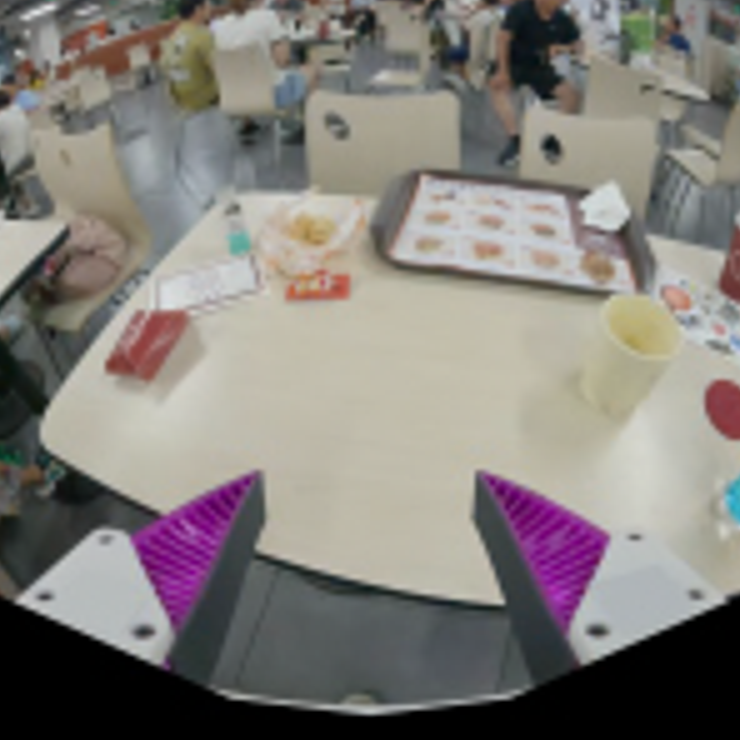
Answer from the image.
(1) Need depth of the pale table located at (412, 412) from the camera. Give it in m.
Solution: It's about 0.442 metres away.
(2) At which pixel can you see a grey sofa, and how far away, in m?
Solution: I can't tell, because I don't see any grey sofa.
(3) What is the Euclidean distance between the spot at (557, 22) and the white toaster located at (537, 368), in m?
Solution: This image doesn't seem to have a white toaster in it.
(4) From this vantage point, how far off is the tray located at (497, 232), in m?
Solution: Roughly 0.619 metres from the viewpoint.
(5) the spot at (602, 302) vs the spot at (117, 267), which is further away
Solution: The more distant is the spot at (117, 267).
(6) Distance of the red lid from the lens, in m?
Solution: Close to 0.396 metres.
